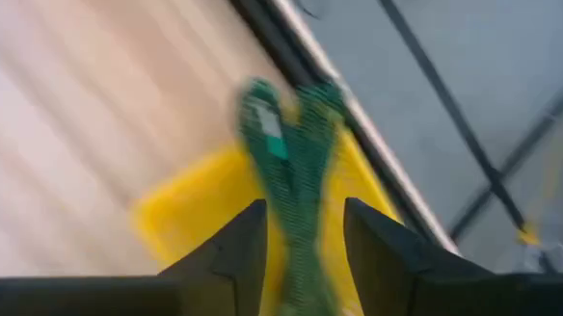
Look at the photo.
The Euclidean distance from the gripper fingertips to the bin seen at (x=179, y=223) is 7.5 centimetres.
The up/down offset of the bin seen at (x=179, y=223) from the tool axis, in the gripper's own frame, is 2.9 centimetres down.
